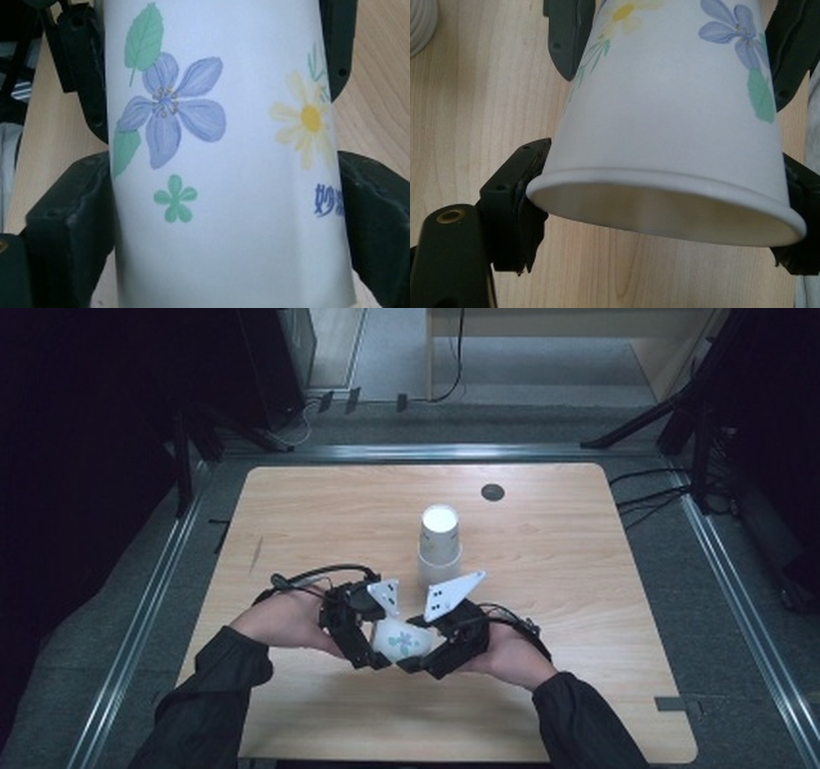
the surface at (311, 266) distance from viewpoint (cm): 6.8
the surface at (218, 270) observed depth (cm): 6.5
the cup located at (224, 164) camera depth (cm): 6.6
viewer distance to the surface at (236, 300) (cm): 6.5
